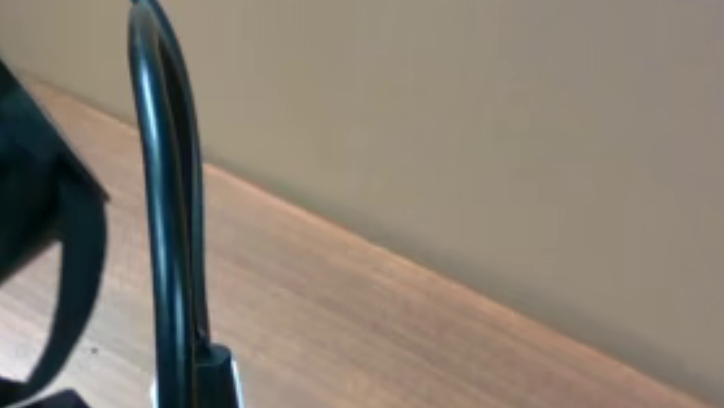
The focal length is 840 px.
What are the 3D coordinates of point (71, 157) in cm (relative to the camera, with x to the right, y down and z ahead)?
(-6.6, -1.0, 18.2)

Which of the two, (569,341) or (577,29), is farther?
(569,341)

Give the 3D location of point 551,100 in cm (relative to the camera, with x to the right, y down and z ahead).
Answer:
(13.2, -7.6, 65.2)

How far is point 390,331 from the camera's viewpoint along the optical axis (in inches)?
28.50

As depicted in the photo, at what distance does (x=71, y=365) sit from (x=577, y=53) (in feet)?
1.45

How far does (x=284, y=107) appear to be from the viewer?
780 mm

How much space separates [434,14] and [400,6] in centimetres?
2.8

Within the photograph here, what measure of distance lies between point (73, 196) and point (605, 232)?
56.7cm

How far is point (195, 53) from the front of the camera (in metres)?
0.79

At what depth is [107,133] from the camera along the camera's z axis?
0.87 meters

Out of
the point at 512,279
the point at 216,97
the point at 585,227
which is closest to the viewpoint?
the point at 585,227

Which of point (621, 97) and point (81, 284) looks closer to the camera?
point (81, 284)

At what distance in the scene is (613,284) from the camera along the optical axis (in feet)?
2.36

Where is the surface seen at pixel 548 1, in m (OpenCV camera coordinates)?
(0.123, -0.139, 0.611)

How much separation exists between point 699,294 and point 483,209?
0.17m

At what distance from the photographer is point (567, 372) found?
72.2 cm

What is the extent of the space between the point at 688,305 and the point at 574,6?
249 mm

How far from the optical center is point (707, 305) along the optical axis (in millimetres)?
692

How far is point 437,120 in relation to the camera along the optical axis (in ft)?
2.33

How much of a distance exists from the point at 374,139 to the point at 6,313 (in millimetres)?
349

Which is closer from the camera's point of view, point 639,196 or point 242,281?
point 639,196

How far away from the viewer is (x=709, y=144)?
24.37 inches

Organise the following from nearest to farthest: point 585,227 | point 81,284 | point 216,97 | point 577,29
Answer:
point 81,284 → point 577,29 → point 585,227 → point 216,97
